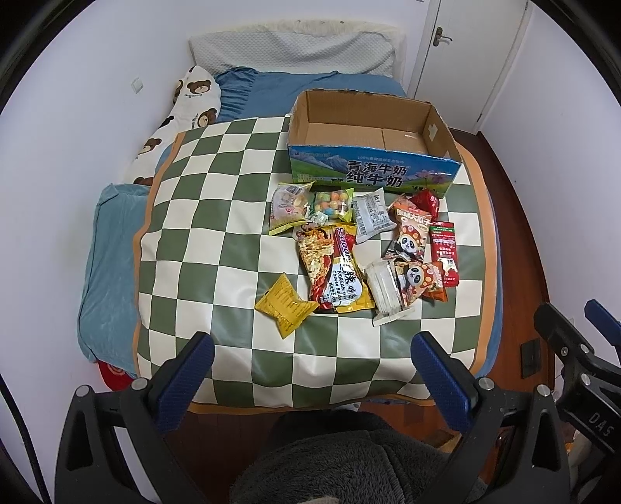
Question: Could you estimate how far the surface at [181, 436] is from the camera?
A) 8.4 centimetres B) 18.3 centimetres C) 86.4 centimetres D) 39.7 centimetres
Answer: C) 86.4 centimetres

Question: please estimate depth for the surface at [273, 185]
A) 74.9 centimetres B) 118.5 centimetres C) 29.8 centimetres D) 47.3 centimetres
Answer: D) 47.3 centimetres

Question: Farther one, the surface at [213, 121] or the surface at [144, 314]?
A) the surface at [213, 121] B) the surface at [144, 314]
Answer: A) the surface at [213, 121]

